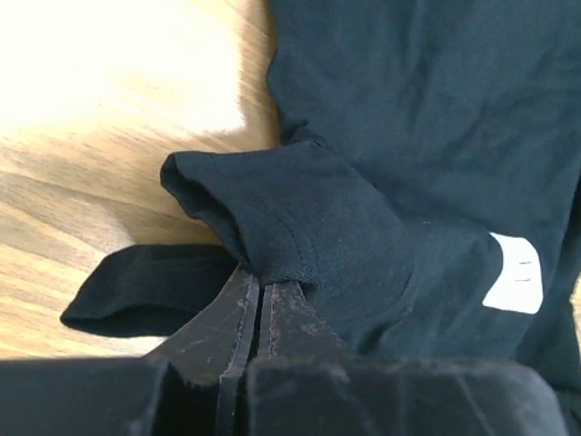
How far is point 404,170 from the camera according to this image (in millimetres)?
274

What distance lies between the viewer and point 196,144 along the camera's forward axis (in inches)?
8.92

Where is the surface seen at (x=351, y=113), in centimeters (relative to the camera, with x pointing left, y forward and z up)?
(-3.1, 25.2, 5.4)

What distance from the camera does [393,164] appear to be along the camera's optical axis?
0.885 feet

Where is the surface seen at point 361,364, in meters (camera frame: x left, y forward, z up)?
(-0.005, 0.034, -0.010)

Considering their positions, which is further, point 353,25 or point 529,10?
point 529,10

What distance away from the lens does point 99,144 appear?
207mm

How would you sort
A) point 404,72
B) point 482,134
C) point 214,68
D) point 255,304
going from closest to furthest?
1. point 255,304
2. point 214,68
3. point 404,72
4. point 482,134

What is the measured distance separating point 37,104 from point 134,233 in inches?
2.65

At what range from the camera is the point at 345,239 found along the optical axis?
0.517 feet

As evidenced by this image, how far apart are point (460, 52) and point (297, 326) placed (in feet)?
0.787

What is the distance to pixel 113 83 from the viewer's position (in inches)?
8.05

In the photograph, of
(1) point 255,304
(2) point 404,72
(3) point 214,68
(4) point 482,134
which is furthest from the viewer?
(4) point 482,134

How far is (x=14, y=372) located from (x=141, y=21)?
7.88 inches

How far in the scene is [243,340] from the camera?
0.086m

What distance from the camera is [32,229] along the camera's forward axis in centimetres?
20.2

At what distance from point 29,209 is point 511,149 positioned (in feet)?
0.911

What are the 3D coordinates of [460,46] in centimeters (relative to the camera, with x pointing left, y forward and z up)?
(-9.7, 27.8, 9.9)

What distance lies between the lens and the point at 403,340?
10.51 inches

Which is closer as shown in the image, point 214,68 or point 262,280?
point 262,280

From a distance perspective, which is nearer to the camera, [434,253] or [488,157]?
[434,253]

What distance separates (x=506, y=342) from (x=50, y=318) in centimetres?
26.9

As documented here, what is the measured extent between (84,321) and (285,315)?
0.103 meters
